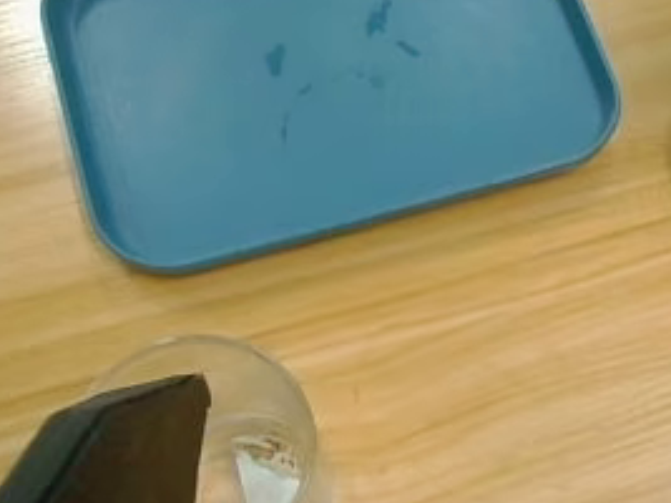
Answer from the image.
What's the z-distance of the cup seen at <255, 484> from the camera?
Approximately 0.292 meters.
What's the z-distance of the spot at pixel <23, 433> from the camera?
Approximately 0.316 meters.
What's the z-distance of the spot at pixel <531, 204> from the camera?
Approximately 0.340 meters.
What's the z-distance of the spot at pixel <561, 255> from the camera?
Approximately 0.327 meters.
